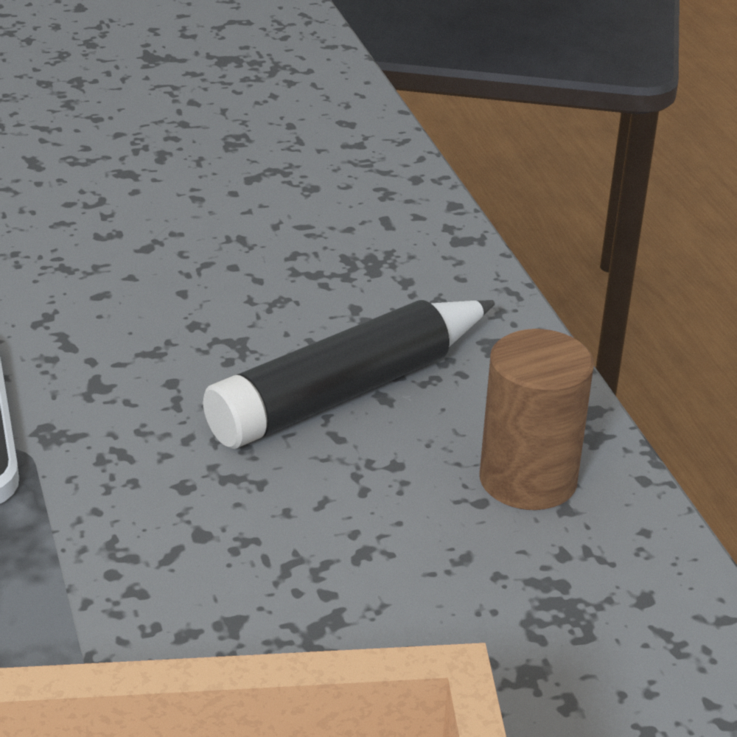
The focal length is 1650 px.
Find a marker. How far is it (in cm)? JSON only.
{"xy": [335, 369], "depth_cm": 45.0}
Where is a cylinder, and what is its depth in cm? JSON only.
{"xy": [535, 418], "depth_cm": 41.0}
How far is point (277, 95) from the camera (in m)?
0.62
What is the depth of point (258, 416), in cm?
43.7
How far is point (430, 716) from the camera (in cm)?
28.4
